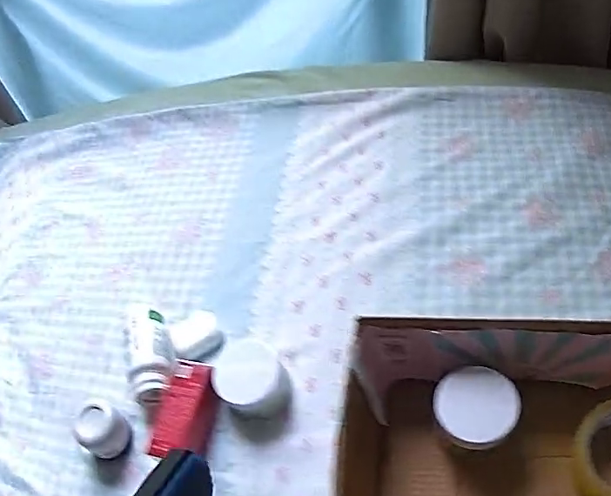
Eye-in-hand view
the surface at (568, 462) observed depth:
0.401 metres
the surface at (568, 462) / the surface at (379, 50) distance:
0.924 metres
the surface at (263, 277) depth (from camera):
0.620 metres
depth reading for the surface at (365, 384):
0.430 metres
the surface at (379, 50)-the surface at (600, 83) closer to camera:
the surface at (600, 83)
